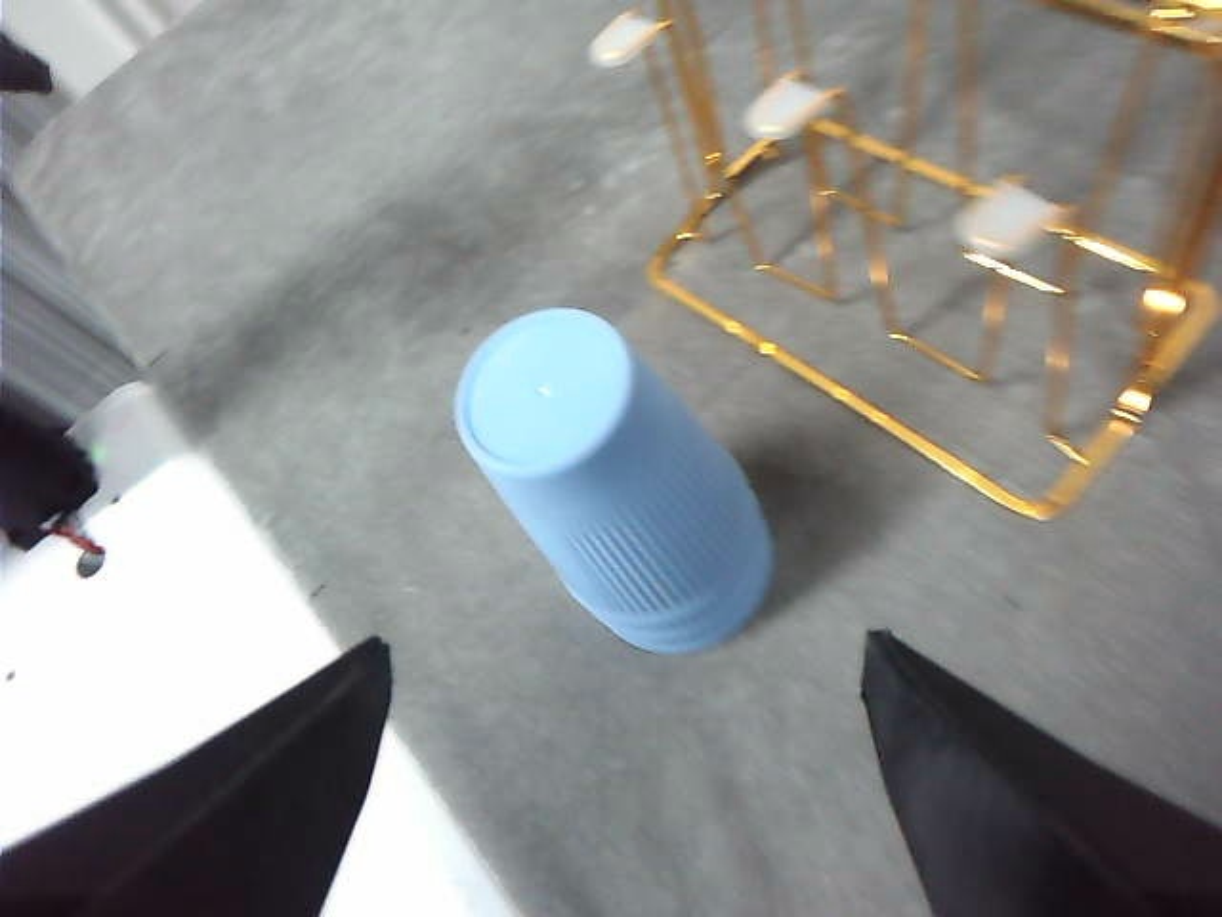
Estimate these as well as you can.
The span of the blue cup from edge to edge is 3 in.
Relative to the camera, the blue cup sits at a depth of 11 in.
